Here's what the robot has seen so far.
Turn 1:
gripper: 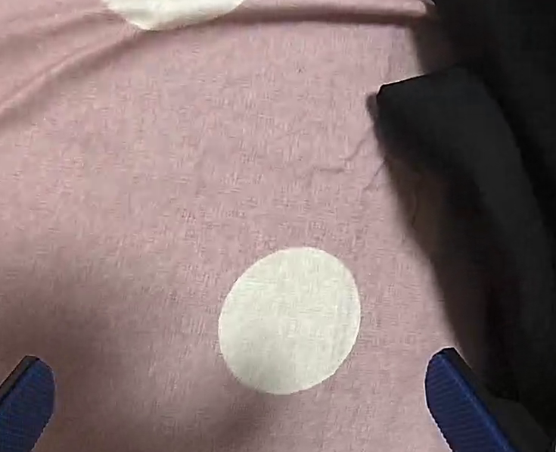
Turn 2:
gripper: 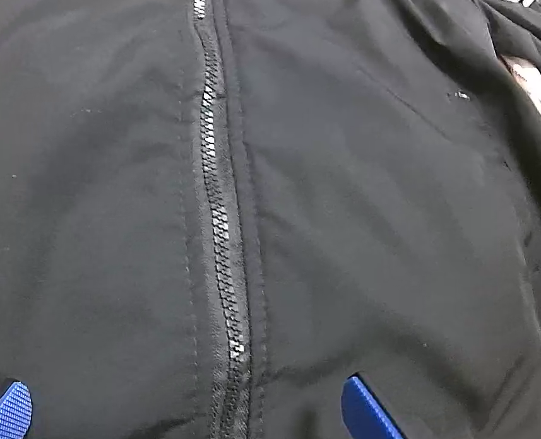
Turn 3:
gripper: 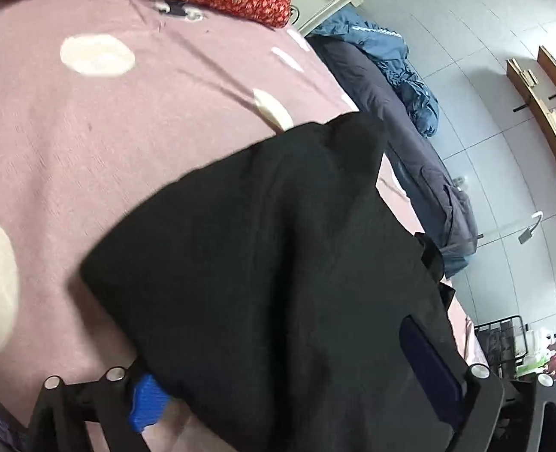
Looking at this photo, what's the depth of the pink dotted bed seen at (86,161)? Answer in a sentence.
The distance from the camera to the pink dotted bed seen at (86,161) is 13.3 centimetres.
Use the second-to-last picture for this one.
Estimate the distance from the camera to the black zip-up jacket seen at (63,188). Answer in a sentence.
The depth at the black zip-up jacket seen at (63,188) is 13.0 centimetres.
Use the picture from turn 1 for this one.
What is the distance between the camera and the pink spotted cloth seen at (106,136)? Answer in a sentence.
The camera is separated from the pink spotted cloth seen at (106,136) by 18.4 centimetres.
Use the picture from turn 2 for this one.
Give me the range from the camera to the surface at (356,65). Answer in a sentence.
The surface at (356,65) has a depth from the camera of 22.1 centimetres.
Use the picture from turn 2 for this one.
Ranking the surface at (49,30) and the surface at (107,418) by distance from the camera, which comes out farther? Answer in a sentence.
Checking the surface at (49,30) against the surface at (107,418), the farther from the camera turns out to be the surface at (49,30).
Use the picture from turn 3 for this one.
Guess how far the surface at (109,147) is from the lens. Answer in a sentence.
Along the camera's viewing axis, the surface at (109,147) is 14.7 centimetres out.
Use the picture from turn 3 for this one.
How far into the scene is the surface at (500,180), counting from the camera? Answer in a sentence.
The surface at (500,180) appears at a camera distance of 115.7 centimetres.
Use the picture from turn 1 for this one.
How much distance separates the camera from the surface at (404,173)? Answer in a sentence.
The camera's distance to the surface at (404,173) comes out to 22.6 centimetres.
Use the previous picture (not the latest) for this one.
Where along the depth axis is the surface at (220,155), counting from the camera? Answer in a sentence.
Along the camera's viewing axis, the surface at (220,155) is 16.2 centimetres out.
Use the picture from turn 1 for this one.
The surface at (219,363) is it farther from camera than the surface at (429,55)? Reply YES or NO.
NO
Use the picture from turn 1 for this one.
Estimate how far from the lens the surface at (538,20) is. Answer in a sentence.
From the lens, the surface at (538,20) is about 18.2 centimetres away.
